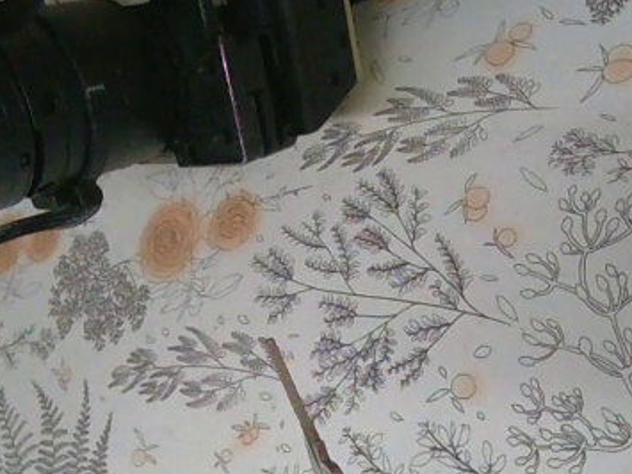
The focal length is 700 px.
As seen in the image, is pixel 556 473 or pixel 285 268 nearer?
pixel 556 473

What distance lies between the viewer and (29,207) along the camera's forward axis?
0.42 m

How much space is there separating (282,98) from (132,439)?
0.574 feet

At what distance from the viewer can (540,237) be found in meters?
0.24

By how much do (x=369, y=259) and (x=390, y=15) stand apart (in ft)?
0.37

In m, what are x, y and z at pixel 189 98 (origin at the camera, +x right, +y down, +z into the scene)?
(-0.043, -0.047, 0.240)

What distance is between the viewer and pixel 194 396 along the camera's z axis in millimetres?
309

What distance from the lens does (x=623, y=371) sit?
21.1cm

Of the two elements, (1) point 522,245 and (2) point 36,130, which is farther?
(1) point 522,245

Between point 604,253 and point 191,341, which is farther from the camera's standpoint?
point 191,341

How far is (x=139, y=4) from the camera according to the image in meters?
0.24

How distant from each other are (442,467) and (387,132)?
0.446ft

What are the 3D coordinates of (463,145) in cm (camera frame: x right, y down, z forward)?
(5.7, -3.5, 26.9)

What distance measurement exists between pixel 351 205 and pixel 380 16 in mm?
90

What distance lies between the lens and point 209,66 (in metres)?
0.23

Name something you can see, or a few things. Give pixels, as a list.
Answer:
- key (301,417)

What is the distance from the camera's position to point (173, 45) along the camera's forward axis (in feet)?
0.77

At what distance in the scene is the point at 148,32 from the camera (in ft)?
0.76
